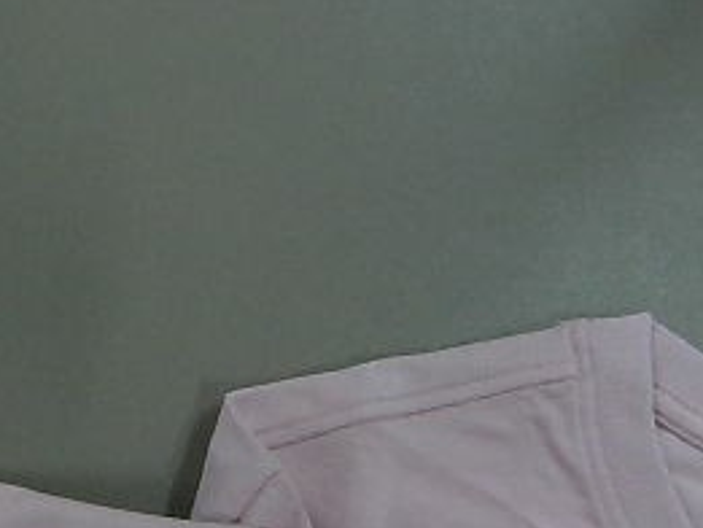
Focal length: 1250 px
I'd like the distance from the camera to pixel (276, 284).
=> 0.331 m
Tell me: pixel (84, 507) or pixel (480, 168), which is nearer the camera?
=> pixel (84, 507)
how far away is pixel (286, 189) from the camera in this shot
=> 0.340 m
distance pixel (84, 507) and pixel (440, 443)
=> 0.092 m
